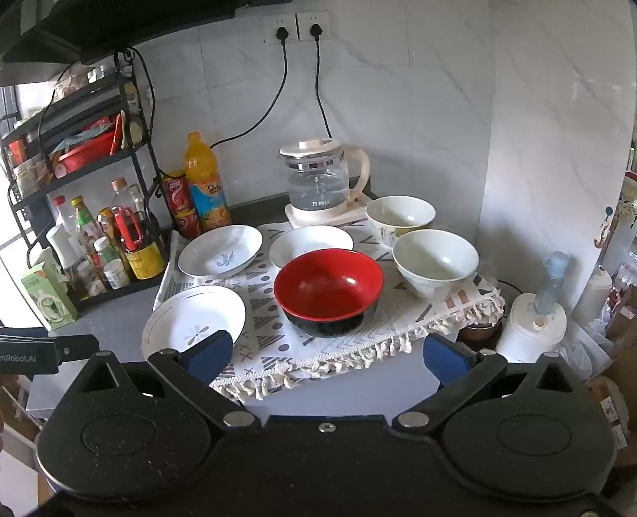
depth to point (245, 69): 59 centimeters.
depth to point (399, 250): 51 centimeters.
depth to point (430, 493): 4 centimeters.
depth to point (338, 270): 51 centimeters.
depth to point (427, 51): 70 centimeters.
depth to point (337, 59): 65 centimeters.
